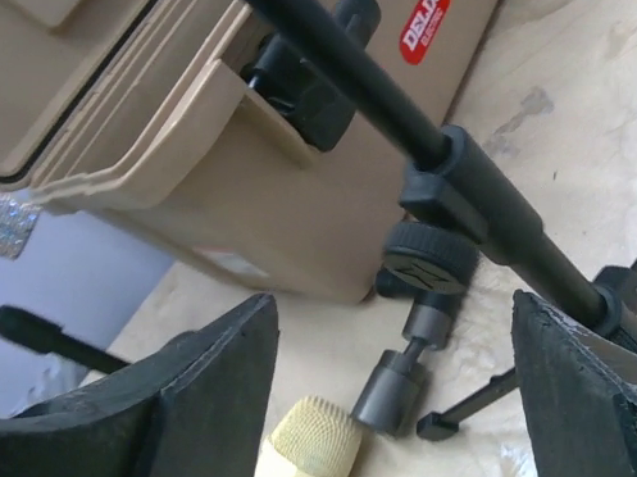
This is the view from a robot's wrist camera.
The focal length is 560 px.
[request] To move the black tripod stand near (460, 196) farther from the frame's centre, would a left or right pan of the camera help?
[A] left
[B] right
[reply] A
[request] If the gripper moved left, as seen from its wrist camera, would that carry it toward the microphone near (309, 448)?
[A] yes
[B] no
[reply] A
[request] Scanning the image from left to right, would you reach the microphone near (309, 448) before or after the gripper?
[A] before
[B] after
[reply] A
